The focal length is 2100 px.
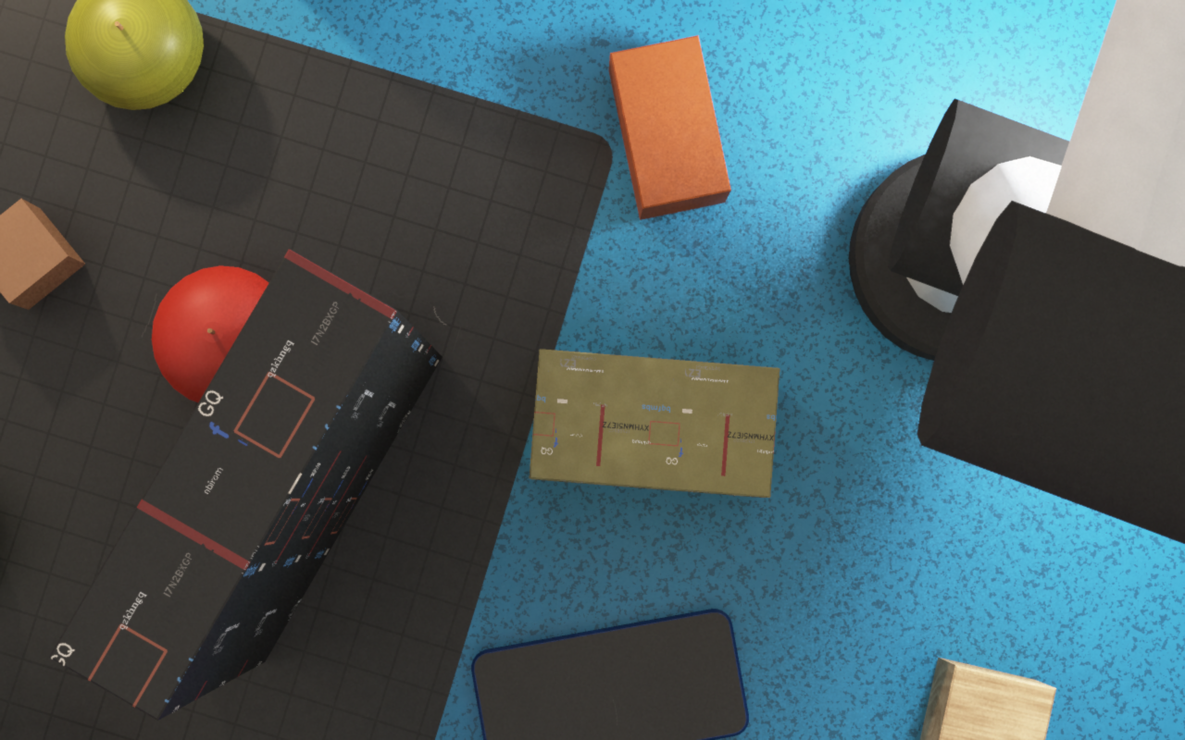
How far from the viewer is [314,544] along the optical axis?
3.504 ft

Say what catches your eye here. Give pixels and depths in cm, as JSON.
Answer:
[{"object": "cube", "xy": [32, 255], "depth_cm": 113.4}]

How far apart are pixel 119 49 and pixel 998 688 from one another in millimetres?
575

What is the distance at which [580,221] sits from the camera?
1.178 m

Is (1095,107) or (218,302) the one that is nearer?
(1095,107)

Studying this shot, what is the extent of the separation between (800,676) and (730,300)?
0.698 feet

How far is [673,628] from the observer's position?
115.7cm

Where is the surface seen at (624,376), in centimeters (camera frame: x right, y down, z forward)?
(1.7, 0.4, 109.2)

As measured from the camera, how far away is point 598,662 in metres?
1.156

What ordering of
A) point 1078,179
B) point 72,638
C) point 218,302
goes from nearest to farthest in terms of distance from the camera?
1. point 1078,179
2. point 72,638
3. point 218,302

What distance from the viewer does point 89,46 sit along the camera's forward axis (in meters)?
1.117

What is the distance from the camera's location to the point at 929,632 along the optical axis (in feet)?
3.828

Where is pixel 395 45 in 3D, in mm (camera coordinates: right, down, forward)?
(-111, -182, 1183)

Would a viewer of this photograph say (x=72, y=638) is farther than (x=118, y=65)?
No

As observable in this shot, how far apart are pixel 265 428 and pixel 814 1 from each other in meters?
0.472

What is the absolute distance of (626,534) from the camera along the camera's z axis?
1168mm

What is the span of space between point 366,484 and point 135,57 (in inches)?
10.24

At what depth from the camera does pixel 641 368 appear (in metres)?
1.092
